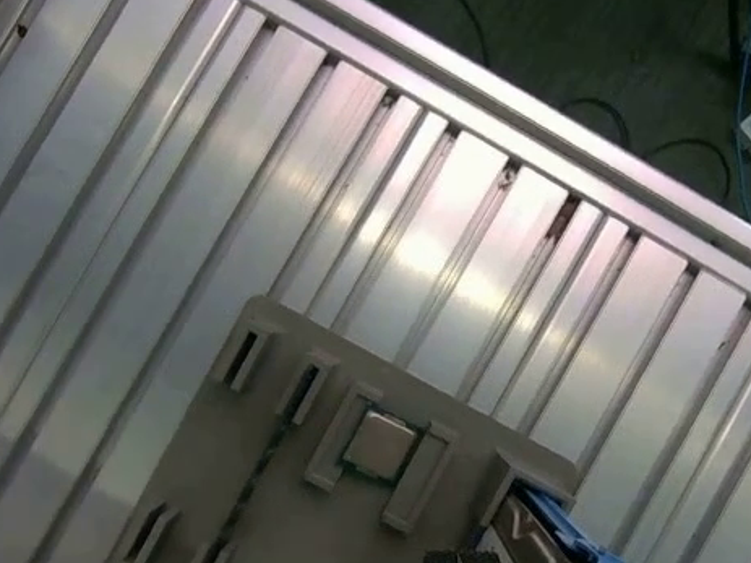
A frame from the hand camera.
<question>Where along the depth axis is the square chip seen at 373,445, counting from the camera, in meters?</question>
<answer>0.344</answer>
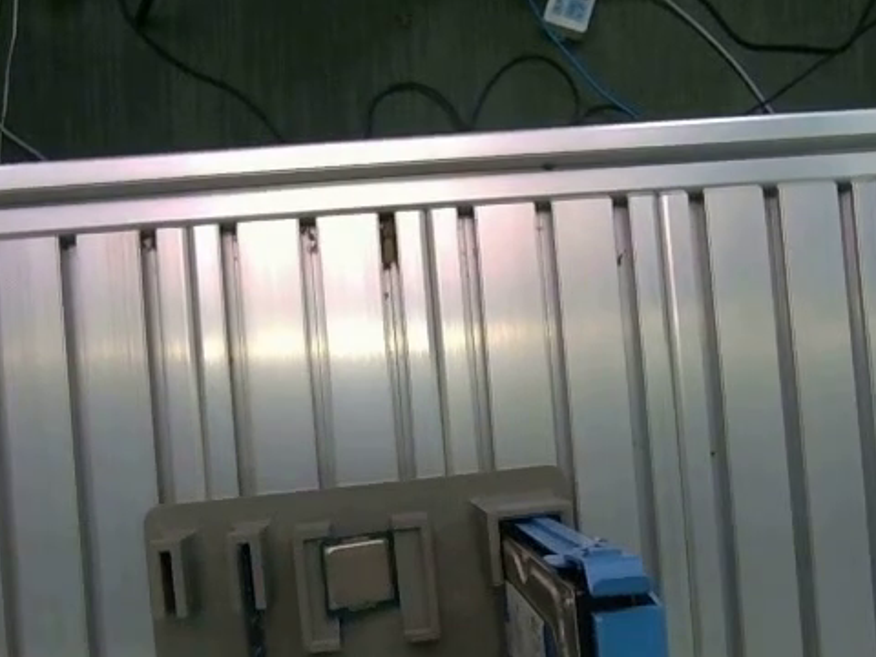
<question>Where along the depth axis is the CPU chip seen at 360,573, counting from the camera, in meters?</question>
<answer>0.343</answer>
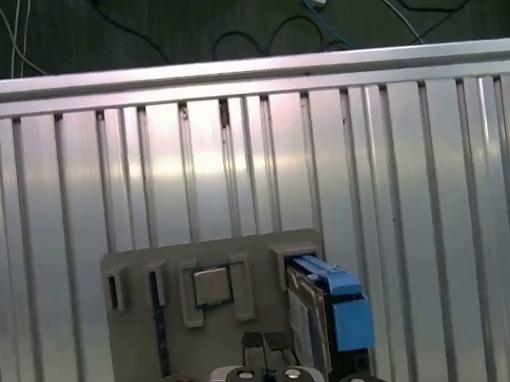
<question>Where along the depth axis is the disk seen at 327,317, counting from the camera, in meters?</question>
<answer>0.210</answer>
